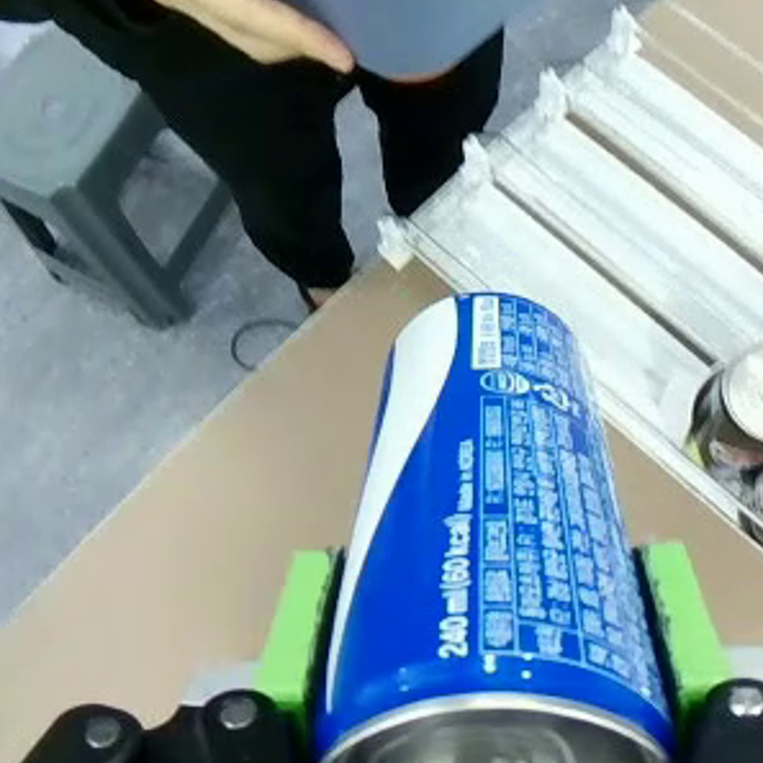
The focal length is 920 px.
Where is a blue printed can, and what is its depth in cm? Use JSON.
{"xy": [494, 723], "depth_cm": 9.8}
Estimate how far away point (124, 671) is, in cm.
51.1
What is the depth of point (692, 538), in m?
0.531
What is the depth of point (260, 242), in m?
1.111
